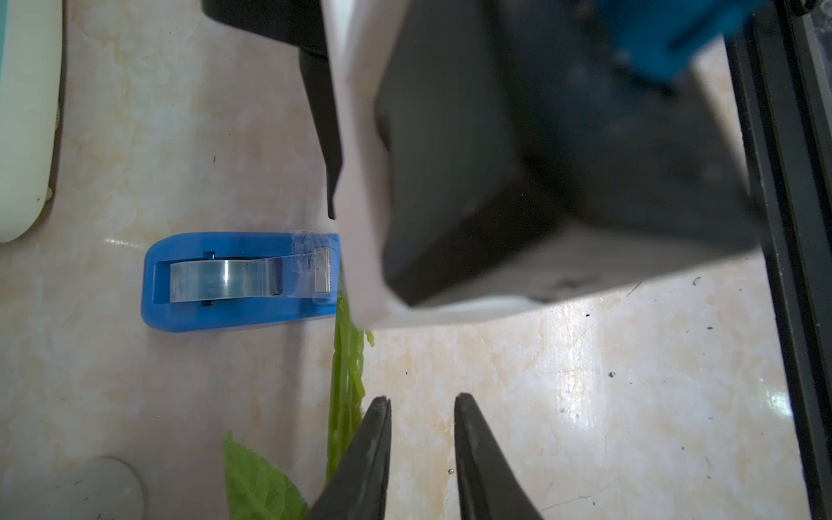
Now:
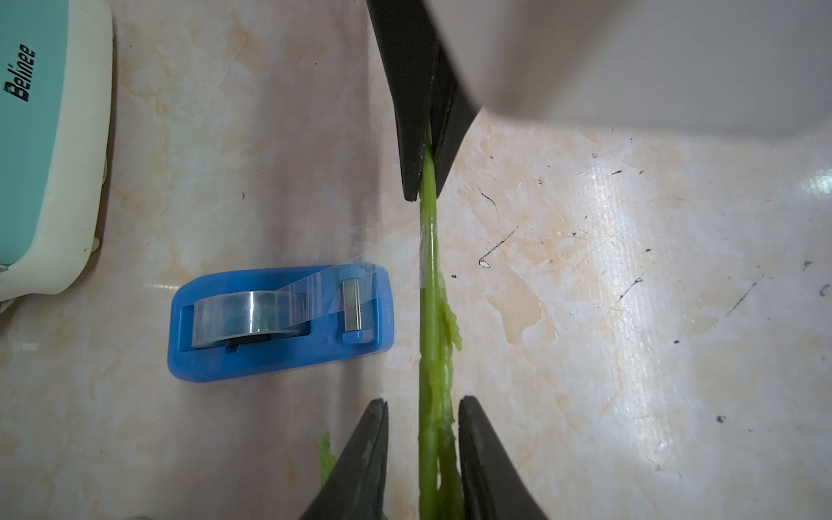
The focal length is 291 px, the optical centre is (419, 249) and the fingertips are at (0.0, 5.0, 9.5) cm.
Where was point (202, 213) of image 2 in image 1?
[169, 172]
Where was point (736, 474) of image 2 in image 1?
[617, 414]
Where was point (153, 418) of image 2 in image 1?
[120, 366]
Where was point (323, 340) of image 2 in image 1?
[293, 299]
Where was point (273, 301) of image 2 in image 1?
[249, 269]
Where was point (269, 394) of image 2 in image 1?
[239, 348]
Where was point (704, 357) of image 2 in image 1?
[606, 328]
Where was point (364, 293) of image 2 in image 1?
[334, 259]
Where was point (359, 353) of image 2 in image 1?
[326, 313]
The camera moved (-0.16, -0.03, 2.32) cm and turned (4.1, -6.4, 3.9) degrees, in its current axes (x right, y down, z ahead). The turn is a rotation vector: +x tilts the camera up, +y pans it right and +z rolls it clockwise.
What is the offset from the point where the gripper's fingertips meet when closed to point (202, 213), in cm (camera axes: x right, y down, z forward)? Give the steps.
Match in image 1: (169, 172)
Lens distortion: small
With the camera's turn undone = (169, 172) rotated by (-4.1, 6.4, -3.9) degrees = (220, 214)
Disparity in x = 220 - 202 = 18 px
Pixels from centre = 220 - 419 = -199 px
Depth = (focal length × move right - pixels from centre × move ahead) / disparity = (291 × (-0.16) - (-199) × 2.32) / 18 = (-46.56 - (-461.68)) / 18 = 415.12 / 18 = 23.1 cm
Right of the camera ≈ -17.3 cm
Down from the camera ≈ -2.6 cm
From the fingertips = (right, down, depth) - fingertips = (-17.3, -2.6, 23.1) - (0.0, 5.0, 9.5) = (-17.3, -7.6, 13.6) cm
Between the fingers? no
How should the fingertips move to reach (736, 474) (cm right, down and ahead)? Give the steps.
Match in image 1: (617, 414)
Lens distortion: small
With the camera's turn undone = (617, 414) rotated by (-4.1, 6.4, -3.9) degrees = (693, 443)
Disparity in x = 693 - 736 = -43 px
Pixels from centre = 693 - 419 = 274 px
Depth = (focal length × move right - pixels from centre × move ahead) / disparity = (291 × (-0.16) - 274 × 2.32) / (-43) = (-46.56 - 635.68) / (-43) = -682.24 / (-43) = 15.9 cm
Right of the camera ≈ 17.3 cm
Down from the camera ≈ 11.6 cm
From the fingertips = (right, down, depth) - fingertips = (17.3, 11.6, 15.9) - (0.0, 5.0, 9.5) = (17.3, 6.6, 6.4) cm
Between the fingers? no
